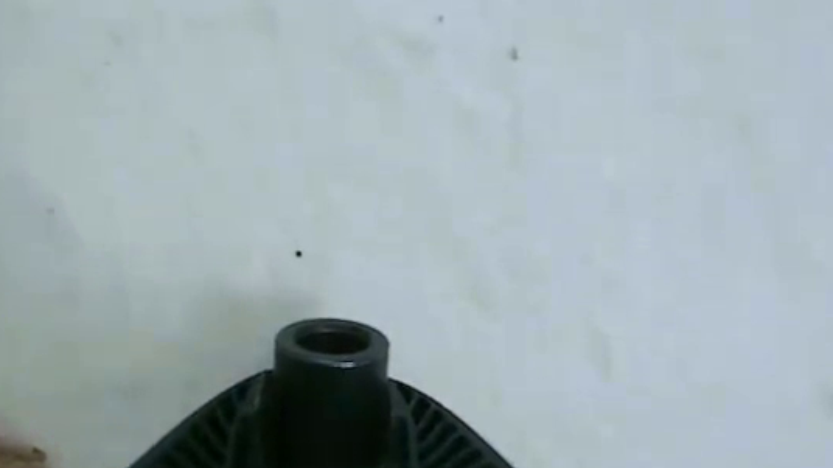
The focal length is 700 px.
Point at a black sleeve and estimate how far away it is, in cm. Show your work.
Location: (325, 448)
Opposite edges: (263, 437), (391, 431)
Size in the image = √((391 - 263)² + (437 - 431)²) = 128 px
Actual size ≈ 2.2 cm
Distance = focal length · actual size / size in the image = 700 · 2.2 / 128 = 12.0 cm
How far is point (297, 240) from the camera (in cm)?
13.2
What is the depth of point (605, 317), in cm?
13.5
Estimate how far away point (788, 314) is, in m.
0.137
